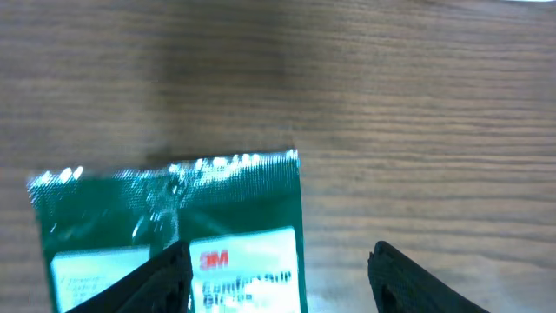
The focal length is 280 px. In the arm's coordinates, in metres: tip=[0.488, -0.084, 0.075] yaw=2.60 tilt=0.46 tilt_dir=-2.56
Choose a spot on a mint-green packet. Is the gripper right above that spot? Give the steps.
Mint-green packet: pixel (219, 203)
Spot straight below the gripper: (253, 211)
Offset right in the image: about -0.020 m
Offset up in the image: about 0.006 m
Image right, in the arm's axes = (cos(yaw), sin(yaw)) = (cos(2.60), sin(2.60)) = (-0.857, 0.516)
Image up, in the arm's axes = (-sin(yaw), cos(yaw)) = (-0.516, -0.857)
Move = offset right * image right + offset up * image up = -0.020 * (-0.857, 0.516) + 0.006 * (-0.516, -0.857) = (0.014, -0.015) m
Target = tip + move = (0.488, -0.084) + (0.014, -0.015) = (0.502, -0.099) m
Distance to move = sqrt(0.014^2 + (-0.015)^2) = 0.021 m
Lined up (within 0.02 m)? 0.021 >= 0.02, so no
